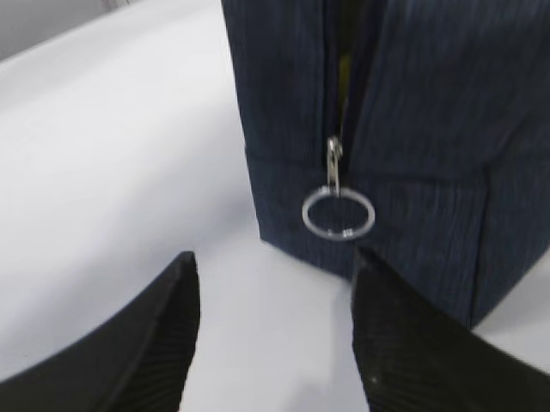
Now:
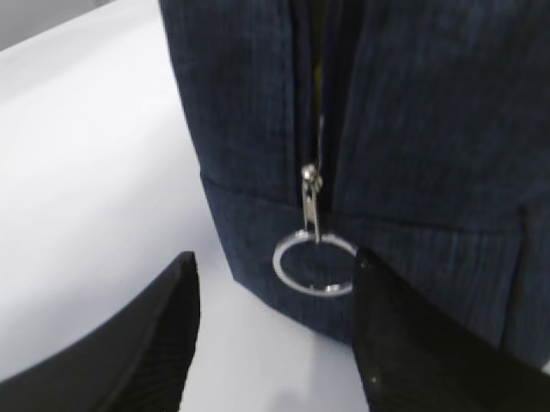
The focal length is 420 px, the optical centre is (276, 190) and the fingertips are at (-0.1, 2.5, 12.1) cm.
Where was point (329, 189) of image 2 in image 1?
[347, 155]
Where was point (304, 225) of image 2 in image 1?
[327, 183]
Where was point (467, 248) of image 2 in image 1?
[447, 197]
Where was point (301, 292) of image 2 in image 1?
[322, 237]
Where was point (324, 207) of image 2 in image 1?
[343, 168]
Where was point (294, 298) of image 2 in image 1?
[313, 246]
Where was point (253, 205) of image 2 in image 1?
[286, 171]
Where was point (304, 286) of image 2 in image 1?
[325, 231]
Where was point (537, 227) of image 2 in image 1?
[498, 181]
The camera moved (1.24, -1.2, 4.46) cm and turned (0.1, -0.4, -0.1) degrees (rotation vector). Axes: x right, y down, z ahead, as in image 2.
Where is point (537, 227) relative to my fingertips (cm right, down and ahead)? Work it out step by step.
Same point in image 1: (498, 181)
Lens distortion: small
With the camera's turn undone = (498, 181) rotated by (-0.1, 0.4, 0.1) degrees = (502, 182)
Disparity in y = 182 − 227 = -45 px
Pixels from centre = 182 − 190 = -8 px
Depth = (focal length × move down − pixels from centre × move ahead) / disparity = (420 × (-1.2) − (-8) × 4.46) / (-45) = (-504 − (-35.68)) / (-45) = -468.32 / (-45) = 10.4 cm
Right of the camera = (x − centre x) × depth / focal length = (537 − 276) × 10.4 / 420 = 6.5 cm
Down from the camera = (y − centre y) × depth / focal length = (227 − 190) × 10.4 / 420 = 0.9 cm
From the fingertips = (right, down, depth) − fingertips = (6.5, 0.9, 10.4) − (-0.1, 2.5, 12.1) = (6.6, -1.6, -1.7) cm
Between the fingers? no
